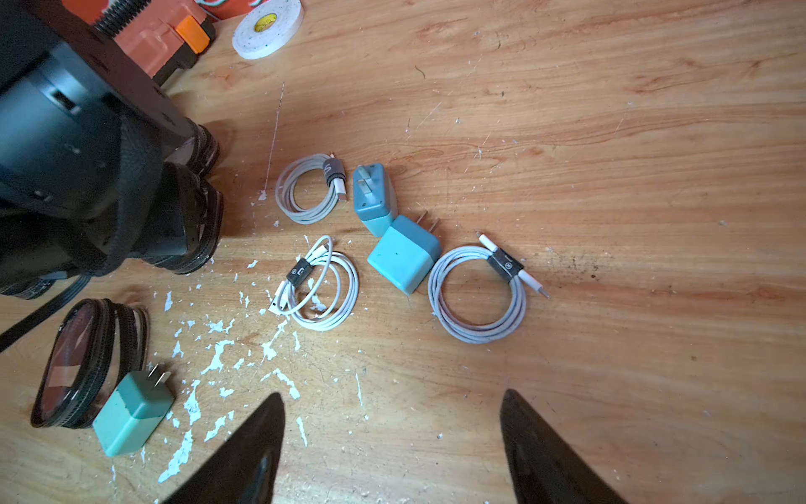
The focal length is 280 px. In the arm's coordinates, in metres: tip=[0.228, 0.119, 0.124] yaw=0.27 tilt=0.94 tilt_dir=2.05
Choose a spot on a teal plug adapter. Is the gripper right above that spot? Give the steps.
Teal plug adapter: pixel (404, 256)
Going straight down, the gripper lands at: (441, 399)
Offset right in the picture ≈ -0.019 m
Offset up in the picture ≈ 0.090 m
Picture right, in the arm's axes = (cos(yaw), sin(yaw)) = (cos(0.27), sin(0.27)) = (0.964, 0.267)
Picture up, in the arm's axes = (-sin(yaw), cos(yaw)) = (-0.267, 0.964)
Move = offset right · picture right + offset up · picture up = -0.019 · (0.964, 0.267) + 0.090 · (-0.267, 0.964) = (-0.042, 0.082) m
New position = tip + move = (0.228, 0.119) + (-0.042, 0.082) = (0.186, 0.201) m
Distance to move = √((-0.042)² + 0.082²) = 0.092 m
Lined up (within 0.02 m)? 0.092 ≥ 0.02, so no
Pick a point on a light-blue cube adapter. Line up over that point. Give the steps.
Light-blue cube adapter: pixel (135, 408)
Going straight down, the gripper lands at: (441, 399)
Offset right in the picture ≈ -0.239 m
Offset up in the picture ≈ -0.009 m
Picture right, in the arm's axes = (cos(yaw), sin(yaw)) = (cos(0.27), sin(0.27)) = (0.964, 0.267)
Picture up, in the arm's axes = (-sin(yaw), cos(yaw)) = (-0.267, 0.964)
Move = offset right · picture right + offset up · picture up = -0.239 · (0.964, 0.267) + (-0.009) · (-0.267, 0.964) = (-0.228, -0.072) m
New position = tip + move = (0.228, 0.119) + (-0.228, -0.072) = (0.000, 0.047) m
Distance to move = √((-0.228)² + (-0.072)²) = 0.239 m
Lined up to begin with (within 0.02 m)? 0.239 ≥ 0.02, so no
